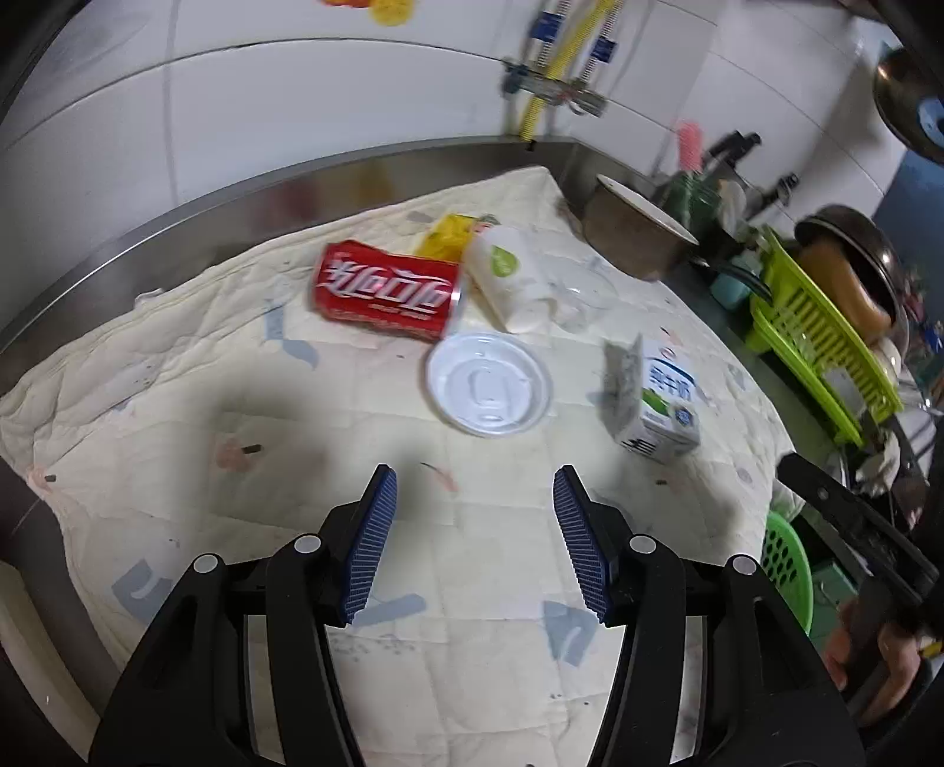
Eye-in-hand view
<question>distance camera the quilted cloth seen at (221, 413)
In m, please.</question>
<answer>Approximately 0.203 metres</answer>
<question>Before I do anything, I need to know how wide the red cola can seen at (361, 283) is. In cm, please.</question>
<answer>Approximately 5.4 centimetres</answer>
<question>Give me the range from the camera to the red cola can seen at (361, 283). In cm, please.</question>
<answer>Approximately 24.0 centimetres</answer>
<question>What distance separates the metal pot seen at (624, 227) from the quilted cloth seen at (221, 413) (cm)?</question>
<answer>Approximately 50.0 centimetres</answer>
